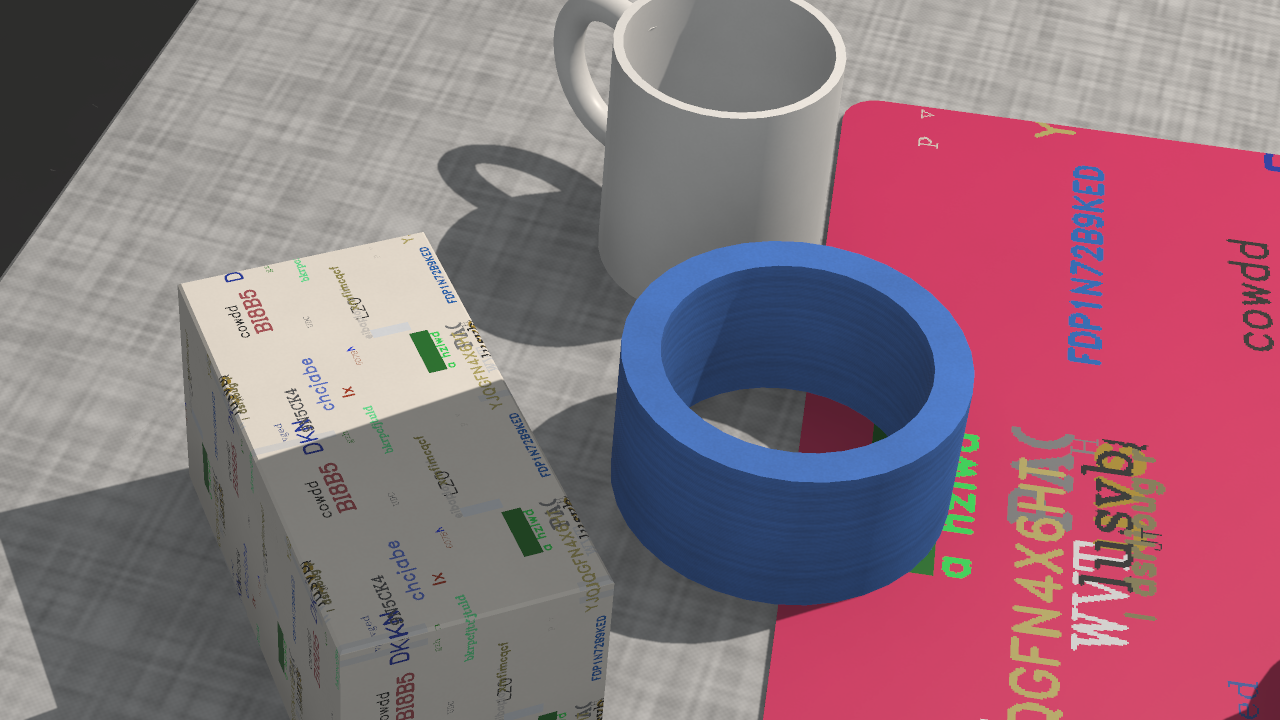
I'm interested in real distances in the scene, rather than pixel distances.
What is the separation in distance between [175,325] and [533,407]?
112 mm

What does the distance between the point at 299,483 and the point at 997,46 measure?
0.376 metres

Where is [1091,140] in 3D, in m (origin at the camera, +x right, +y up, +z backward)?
(0.151, 0.073, -0.916)

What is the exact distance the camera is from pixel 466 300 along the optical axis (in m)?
0.841

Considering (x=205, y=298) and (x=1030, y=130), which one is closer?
(x=205, y=298)

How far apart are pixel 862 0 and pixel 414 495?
36.2 centimetres

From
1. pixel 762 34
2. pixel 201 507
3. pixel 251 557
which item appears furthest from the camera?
pixel 762 34

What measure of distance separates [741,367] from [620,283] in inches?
2.34

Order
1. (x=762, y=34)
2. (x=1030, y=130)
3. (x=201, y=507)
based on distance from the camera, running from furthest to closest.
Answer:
(x=1030, y=130)
(x=762, y=34)
(x=201, y=507)

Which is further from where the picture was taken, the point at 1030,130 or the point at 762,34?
the point at 1030,130

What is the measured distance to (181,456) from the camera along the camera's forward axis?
783 mm

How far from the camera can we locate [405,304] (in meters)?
0.727

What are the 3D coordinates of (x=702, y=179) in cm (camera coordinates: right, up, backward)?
(1.8, 5.3, -80.4)

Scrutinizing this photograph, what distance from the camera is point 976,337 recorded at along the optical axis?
84.0cm

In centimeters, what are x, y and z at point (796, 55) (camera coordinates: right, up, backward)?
(4.8, 9.3, -84.3)

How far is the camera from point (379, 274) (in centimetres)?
73.6

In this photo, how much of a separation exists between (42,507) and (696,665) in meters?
0.188

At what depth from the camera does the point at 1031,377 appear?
828 mm

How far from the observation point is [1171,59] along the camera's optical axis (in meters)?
0.958

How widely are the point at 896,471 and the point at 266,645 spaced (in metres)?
0.173

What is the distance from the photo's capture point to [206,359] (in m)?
0.713

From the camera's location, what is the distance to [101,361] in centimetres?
81.0
